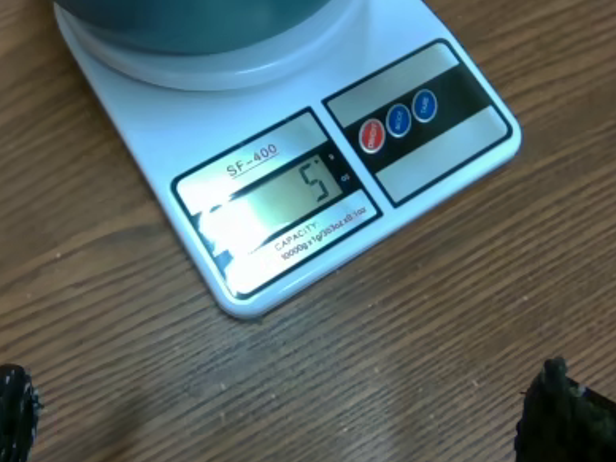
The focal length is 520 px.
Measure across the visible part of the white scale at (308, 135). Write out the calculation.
Actual size ≈ 14.8 cm
Edges: (143, 171), (423, 4)
Size in pixels = √((423 - 143)² + (171 - 4)²) = 326 px
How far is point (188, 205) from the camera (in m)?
0.202
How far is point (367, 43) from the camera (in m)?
0.230
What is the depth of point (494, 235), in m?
0.223
